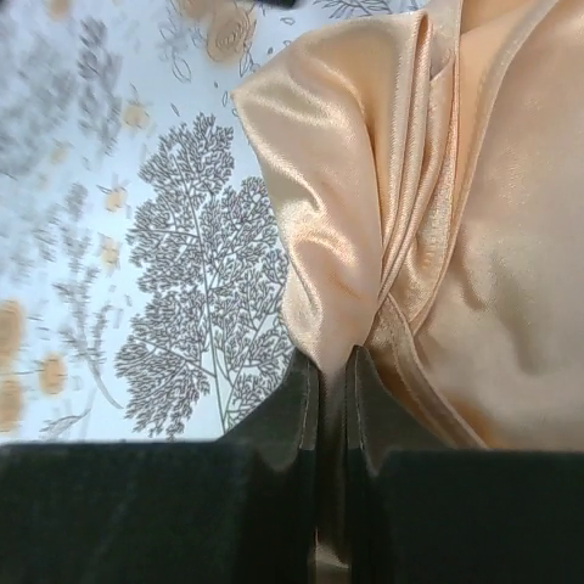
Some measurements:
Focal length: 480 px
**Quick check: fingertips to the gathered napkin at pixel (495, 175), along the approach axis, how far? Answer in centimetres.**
3.9 centimetres.

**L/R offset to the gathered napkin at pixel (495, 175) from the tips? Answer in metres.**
Right by 0.048 metres.

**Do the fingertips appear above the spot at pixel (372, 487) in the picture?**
Yes.

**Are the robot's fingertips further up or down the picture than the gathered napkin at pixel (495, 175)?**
Down.

